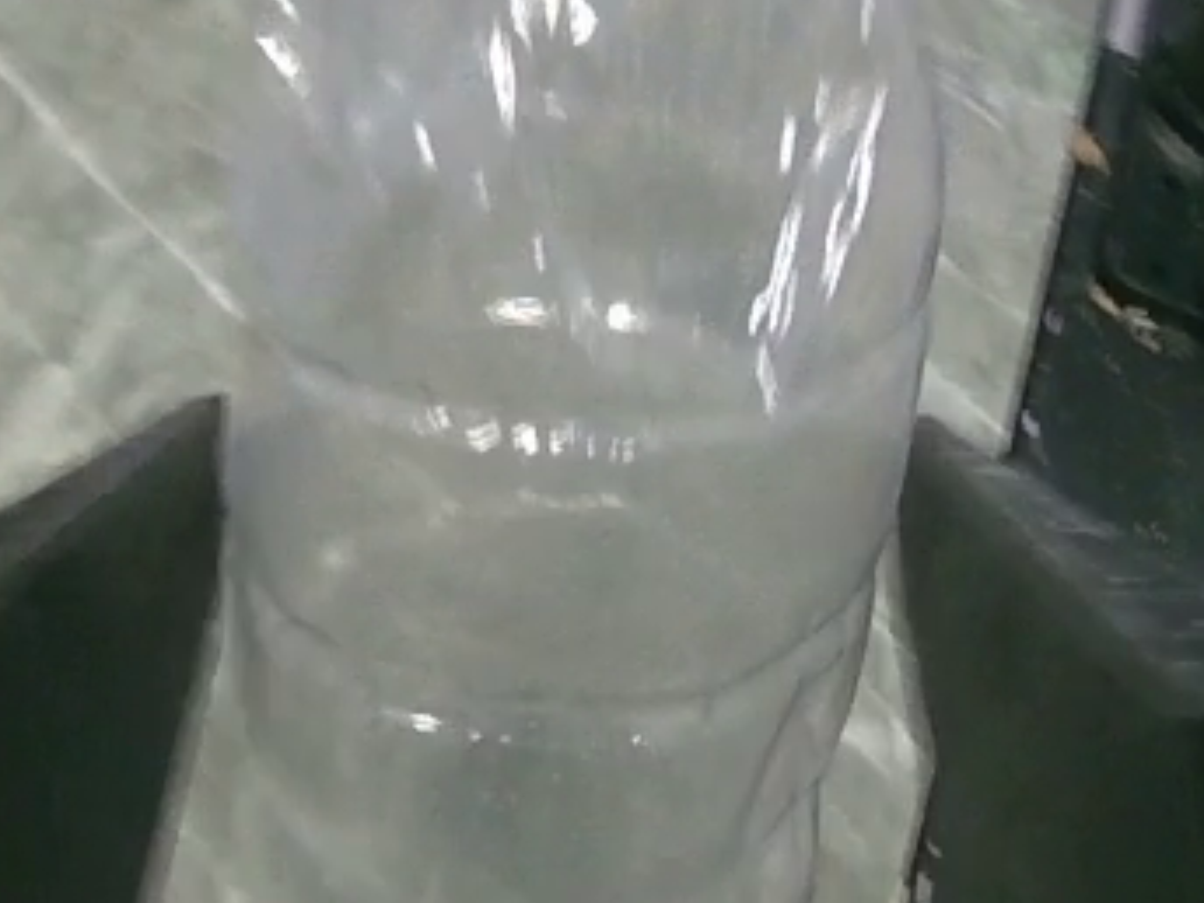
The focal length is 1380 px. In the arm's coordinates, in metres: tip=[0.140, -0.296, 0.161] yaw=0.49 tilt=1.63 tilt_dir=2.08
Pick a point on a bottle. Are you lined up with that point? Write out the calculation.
Bottle: at (596, 148)
Going straight down, the gripper lands at: (564, 441)
Offset right in the picture ≈ -0.007 m (as if seen from straight overhead; perspective puts the point's pixel right of the landing spot)
Offset up in the picture ≈ -0.012 m (as if seen from straight overhead; perspective puts the point's pixel above the landing spot)
Picture right, in the arm's axes = (cos(yaw), sin(yaw)) = (cos(0.49), sin(0.49)) = (0.882, 0.471)
Picture up, in the arm's axes = (-sin(yaw), cos(yaw)) = (-0.471, 0.882)
Move = offset right · picture right + offset up · picture up = -0.007 · (0.882, 0.471) + (-0.012) · (-0.471, 0.882) = (-0.001, -0.014) m
Goal = tip + move = (0.140, -0.296) + (-0.001, -0.014) = (0.139, -0.310) m
Length of the move = √((-0.001)² + (-0.014)²) = 0.014 m
Lined up (within 0.02 m)? 0.014 < 0.02, so yes
